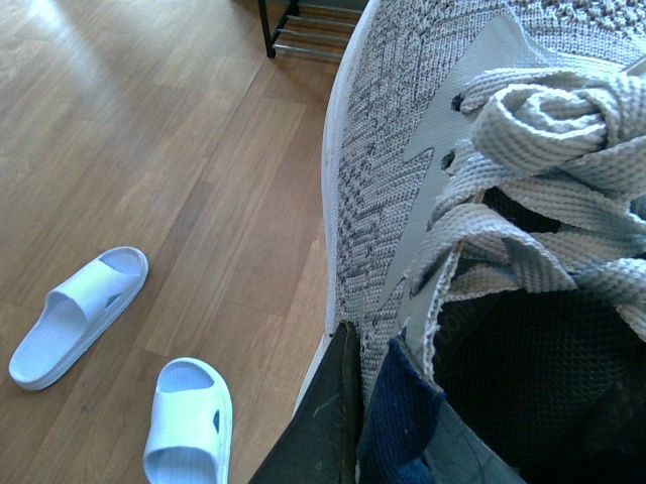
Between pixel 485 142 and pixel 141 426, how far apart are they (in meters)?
0.121

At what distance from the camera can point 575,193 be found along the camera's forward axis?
0.222 feet

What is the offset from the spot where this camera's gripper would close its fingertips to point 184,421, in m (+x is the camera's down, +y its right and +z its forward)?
(0.026, -0.046, 0.007)

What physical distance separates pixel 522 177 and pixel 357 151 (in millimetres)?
47

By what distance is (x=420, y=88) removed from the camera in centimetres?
9.5

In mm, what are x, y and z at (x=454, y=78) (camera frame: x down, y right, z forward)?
(-38, 30, 89)

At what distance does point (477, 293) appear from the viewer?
7.6 centimetres

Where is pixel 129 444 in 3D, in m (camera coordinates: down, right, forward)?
(0.058, -0.057, 0.118)

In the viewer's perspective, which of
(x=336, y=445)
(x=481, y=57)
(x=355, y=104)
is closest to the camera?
(x=336, y=445)

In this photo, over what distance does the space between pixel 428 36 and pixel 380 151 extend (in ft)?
0.100

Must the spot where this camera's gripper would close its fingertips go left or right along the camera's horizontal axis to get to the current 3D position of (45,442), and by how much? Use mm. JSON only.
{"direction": "left", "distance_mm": 93}

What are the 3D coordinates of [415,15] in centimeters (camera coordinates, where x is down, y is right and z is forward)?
(-5.9, 2.4, 10.2)

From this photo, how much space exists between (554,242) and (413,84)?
0.051 m

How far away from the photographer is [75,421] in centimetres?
12.4

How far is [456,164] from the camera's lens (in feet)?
0.258

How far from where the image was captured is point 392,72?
0.104 metres

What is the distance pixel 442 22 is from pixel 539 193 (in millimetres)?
53

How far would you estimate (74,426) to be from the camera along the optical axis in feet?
0.405

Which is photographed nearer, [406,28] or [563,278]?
[563,278]

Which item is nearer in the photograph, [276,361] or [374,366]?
[374,366]

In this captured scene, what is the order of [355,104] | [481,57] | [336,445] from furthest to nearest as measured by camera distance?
1. [355,104]
2. [481,57]
3. [336,445]

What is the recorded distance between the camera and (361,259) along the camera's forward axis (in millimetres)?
93

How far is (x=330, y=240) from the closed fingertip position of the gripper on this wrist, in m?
0.026

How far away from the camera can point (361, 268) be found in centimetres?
9.3

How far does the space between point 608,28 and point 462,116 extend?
0.109ft

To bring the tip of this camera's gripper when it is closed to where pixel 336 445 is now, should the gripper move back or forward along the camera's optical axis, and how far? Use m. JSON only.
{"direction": "back", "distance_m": 0.041}

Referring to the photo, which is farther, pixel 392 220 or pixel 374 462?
pixel 392 220
